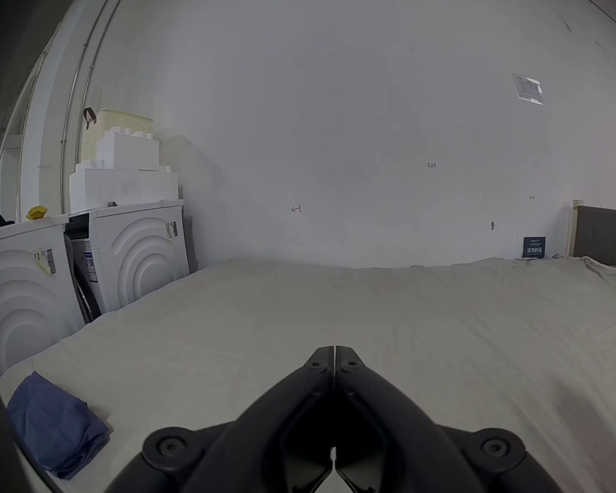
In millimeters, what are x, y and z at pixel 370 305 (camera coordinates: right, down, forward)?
(174, 165, 636)

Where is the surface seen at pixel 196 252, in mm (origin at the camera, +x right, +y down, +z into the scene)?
(-654, 37, 1304)

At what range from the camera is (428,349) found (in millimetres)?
403

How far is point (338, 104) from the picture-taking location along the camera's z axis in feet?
3.237

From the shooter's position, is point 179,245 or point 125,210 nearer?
point 125,210

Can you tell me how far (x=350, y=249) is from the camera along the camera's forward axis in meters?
1.110

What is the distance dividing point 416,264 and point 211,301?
2.939 feet

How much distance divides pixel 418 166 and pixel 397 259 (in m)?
0.454

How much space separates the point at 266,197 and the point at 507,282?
43.93 inches

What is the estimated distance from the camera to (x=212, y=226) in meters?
1.249

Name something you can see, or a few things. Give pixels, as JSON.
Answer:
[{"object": "crumpled blue garment", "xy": [54, 430]}]

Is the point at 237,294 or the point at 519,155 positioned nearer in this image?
the point at 237,294

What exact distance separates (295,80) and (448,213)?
3.278 ft

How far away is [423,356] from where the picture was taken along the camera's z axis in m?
0.386

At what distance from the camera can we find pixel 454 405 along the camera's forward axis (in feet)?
0.841

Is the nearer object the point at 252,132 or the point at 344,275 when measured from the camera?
the point at 344,275

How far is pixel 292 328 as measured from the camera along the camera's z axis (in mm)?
538

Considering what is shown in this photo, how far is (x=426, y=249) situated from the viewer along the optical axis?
102.9cm
